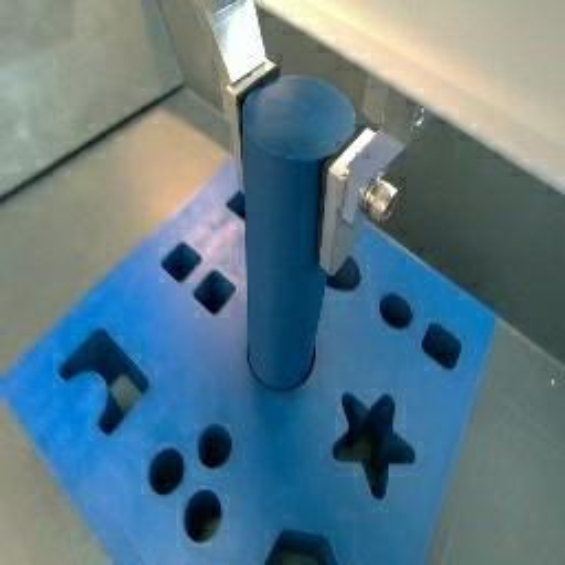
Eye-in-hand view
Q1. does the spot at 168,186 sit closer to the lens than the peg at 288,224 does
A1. No

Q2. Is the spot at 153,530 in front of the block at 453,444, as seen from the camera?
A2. Yes

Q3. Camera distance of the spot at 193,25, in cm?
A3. Around 39.1 cm.

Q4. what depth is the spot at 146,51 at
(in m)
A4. Its depth is about 0.419 m.

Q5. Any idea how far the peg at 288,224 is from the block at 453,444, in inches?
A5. About 5.7 in.

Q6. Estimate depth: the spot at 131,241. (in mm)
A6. That's 319 mm.

